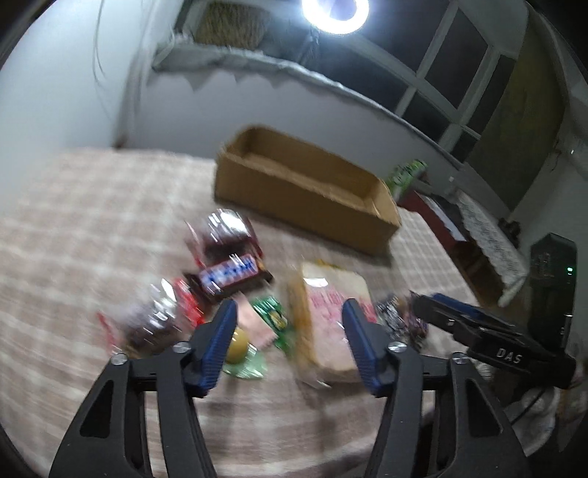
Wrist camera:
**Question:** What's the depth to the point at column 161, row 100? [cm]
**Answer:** About 52 cm.

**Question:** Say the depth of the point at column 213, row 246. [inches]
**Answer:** About 8 in.

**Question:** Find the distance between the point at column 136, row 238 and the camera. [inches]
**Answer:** About 8 in.

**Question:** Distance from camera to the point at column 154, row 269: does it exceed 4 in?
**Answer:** Yes.

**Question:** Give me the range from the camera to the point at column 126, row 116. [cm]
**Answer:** About 50 cm.

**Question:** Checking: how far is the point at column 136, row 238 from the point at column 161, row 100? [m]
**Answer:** About 0.61 m.

